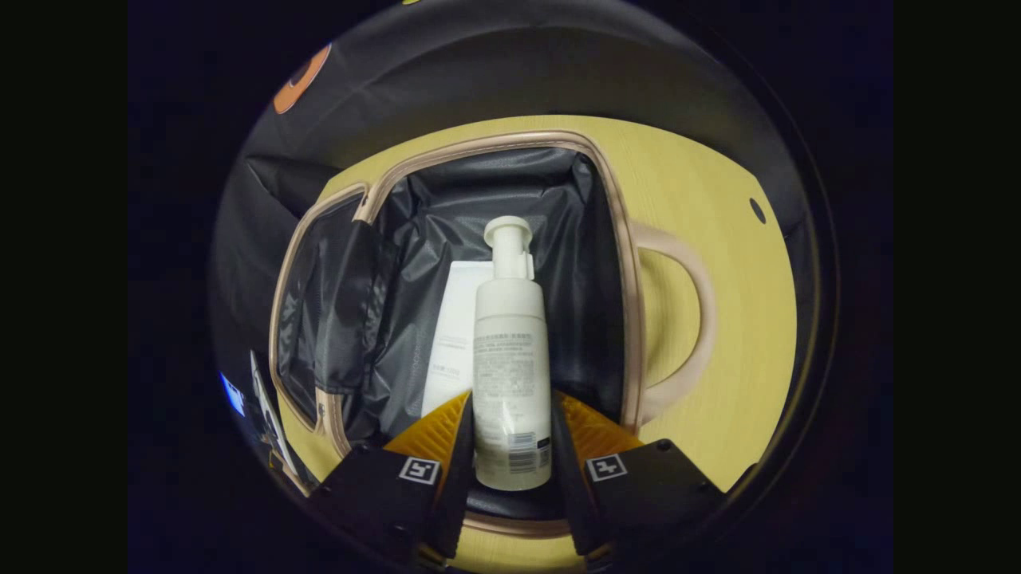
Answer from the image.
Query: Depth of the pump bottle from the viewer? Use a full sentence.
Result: The pump bottle is at a depth of 12.7 centimeters.
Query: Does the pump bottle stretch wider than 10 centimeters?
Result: No
